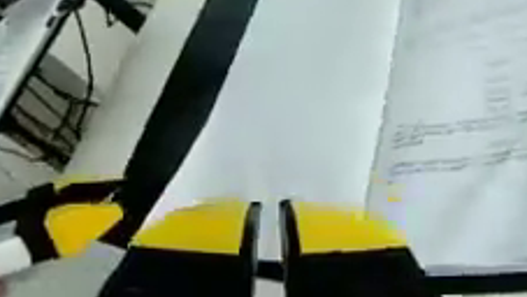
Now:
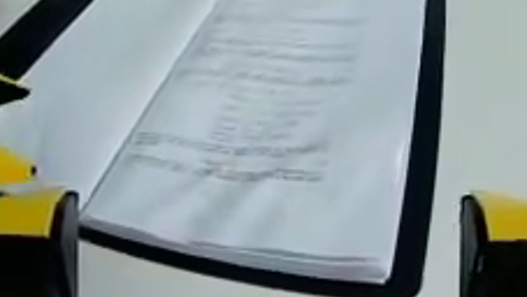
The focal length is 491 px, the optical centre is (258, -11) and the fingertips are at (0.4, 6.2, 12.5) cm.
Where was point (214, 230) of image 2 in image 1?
out of view
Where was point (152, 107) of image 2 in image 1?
[393, 95]
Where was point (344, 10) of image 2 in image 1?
out of view
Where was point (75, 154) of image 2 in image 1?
[322, 185]
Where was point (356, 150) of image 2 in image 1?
out of view
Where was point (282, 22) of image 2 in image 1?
out of view
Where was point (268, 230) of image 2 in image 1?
out of view
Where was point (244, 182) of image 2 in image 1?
out of view
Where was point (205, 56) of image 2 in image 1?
[429, 9]
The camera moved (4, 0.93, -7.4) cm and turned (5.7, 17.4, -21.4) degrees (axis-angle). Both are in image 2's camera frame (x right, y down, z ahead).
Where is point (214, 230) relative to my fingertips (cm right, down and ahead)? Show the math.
Same point in image 1: out of view, so can't triangulate
Depth by eye: about 23.3 cm
Right of the camera: about -2.3 cm
Down from the camera: about 12.6 cm
Offset = (right, down, depth) - fingertips = (-2.3, 12.6, 23.3) - (0.4, 6.2, 12.5) = (-2.7, 6.4, 10.8) cm
Between the fingers? no
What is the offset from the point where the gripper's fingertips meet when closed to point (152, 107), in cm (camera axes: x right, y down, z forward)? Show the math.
Same point in image 1: (393, 95)
Lens distortion: small
Corrected for the turn = (393, 95) rotated by (-5.7, -17.4, 21.4) degrees = (189, 159)
Disparity in y = 159 - 107 = 52 px
Pixels from centre = 159 - (-11) = 170 px
Depth = (focal length * move down - pixels from centre * move ahead) / disparity = (491 * 0.93 - 170 * (-7.4)) / 52 = (456.63 - (-1258)) / 52 = 1714.63 / 52 = 33.0 cm
Right of the camera: about -7.4 cm
Down from the camera: about 8.3 cm
Offset = (right, down, depth) - fingertips = (-7.4, 8.3, 33.0) - (0.4, 6.2, 12.5) = (-7.8, 2.1, 20.5) cm
Between the fingers? no
